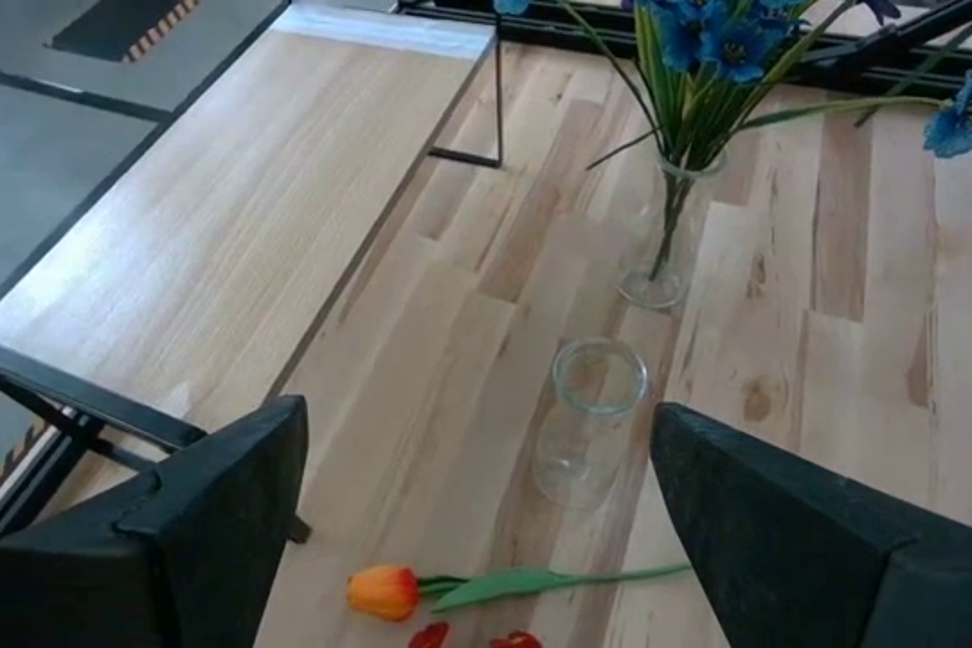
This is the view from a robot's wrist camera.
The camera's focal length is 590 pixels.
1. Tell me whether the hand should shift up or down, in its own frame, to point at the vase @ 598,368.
Move the gripper down.
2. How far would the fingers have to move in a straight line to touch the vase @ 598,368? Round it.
Around 0.22 m, I'd say.
